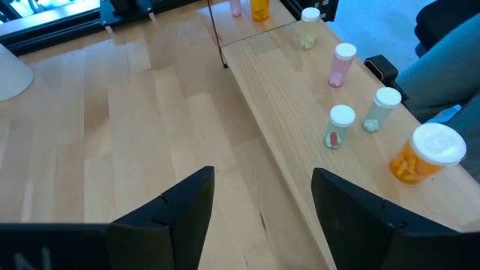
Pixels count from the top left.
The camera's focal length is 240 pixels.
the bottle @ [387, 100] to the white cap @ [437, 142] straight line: 6.6 cm
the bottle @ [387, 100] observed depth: 26.9 cm
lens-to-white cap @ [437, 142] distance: 23.1 cm
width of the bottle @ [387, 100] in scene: 2.2 cm
